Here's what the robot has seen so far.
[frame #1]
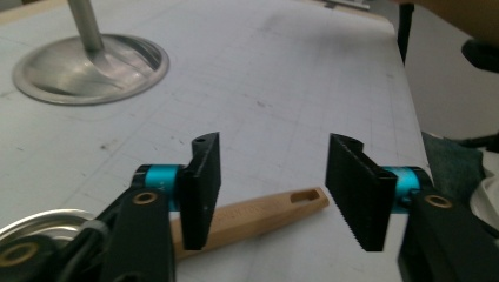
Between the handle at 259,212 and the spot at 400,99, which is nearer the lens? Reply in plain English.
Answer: That would be the handle at 259,212.
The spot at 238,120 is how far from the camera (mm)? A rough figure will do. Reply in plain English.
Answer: 239 mm or so.
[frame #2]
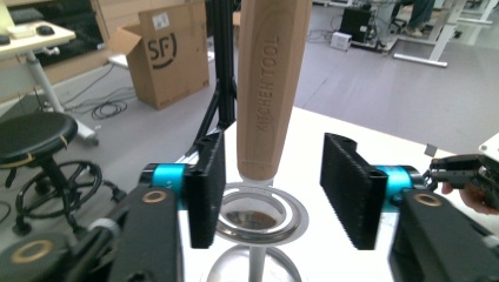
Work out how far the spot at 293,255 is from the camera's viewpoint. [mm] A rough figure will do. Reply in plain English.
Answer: That's 379 mm.
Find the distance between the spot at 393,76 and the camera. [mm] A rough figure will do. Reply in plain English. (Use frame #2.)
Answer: I'd estimate 2416 mm.
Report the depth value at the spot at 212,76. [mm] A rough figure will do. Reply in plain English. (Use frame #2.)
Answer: Approximately 2304 mm.
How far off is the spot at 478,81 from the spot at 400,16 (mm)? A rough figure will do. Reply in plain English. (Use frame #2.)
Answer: That's roughly 1554 mm.
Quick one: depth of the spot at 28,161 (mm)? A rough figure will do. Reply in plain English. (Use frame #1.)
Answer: It's about 180 mm away.
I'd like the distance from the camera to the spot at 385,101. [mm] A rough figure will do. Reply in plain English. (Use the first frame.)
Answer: Its depth is about 294 mm.
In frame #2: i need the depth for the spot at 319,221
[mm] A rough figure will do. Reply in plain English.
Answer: Roughly 427 mm from the viewpoint.
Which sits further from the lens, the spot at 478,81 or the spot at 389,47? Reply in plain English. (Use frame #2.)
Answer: I'd go with the spot at 389,47.
